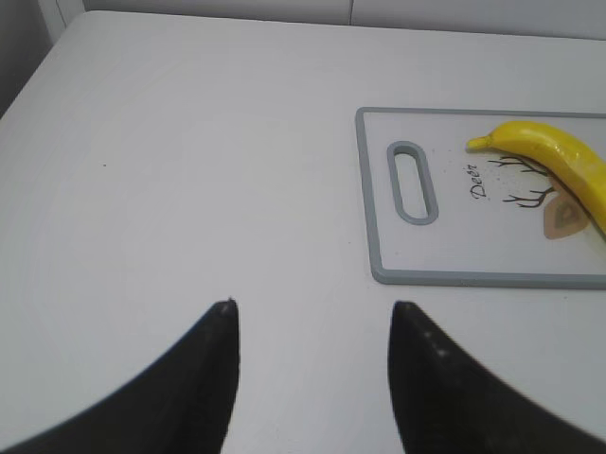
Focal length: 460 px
Measured from the camera, the closer of the surface at <73, 400> and the surface at <491, 22> is the surface at <73, 400>.
The Euclidean distance from the surface at <73, 400> to the surface at <478, 47> measures 61 centimetres.
Of the surface at <529, 202> and the surface at <461, 301>, the one farther from the camera is the surface at <529, 202>.
The z-distance from the camera to the surface at <62, 132> is 49 centimetres.
Relative to the camera, the surface at <432, 93> sits at a depth of 56 centimetres.
Measured point to point, the surface at <432, 93> and the surface at <461, 301> are 28 centimetres apart.
Seen from the camera, the surface at <478, 47> lies at a depth of 63 centimetres.
Measured in 3D, the distance from the surface at <529, 202> to the surface at <491, 22> is 34 centimetres.
